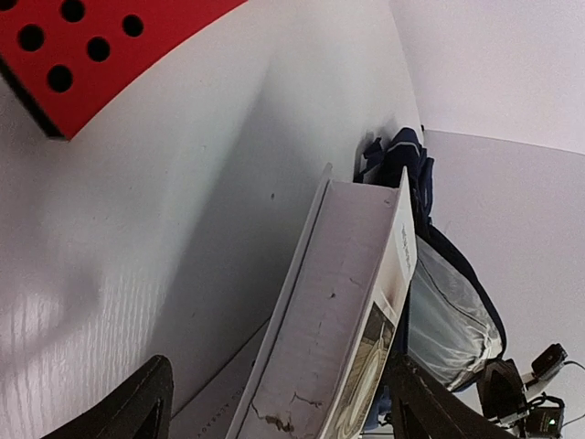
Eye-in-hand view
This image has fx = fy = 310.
### Tell me how far into the scene the spot at 186,423 sits, measured from the camera. Give it in cm.
14.2 cm

### I want to know how far the spot at 354,105 is from the camera. Give it in cm.
31.1 cm

### Which would the camera see as farther away: the spot at 232,413 or the spot at 121,66?
the spot at 232,413

### depth of the spot at 110,264
Give it in cm.
10.9 cm

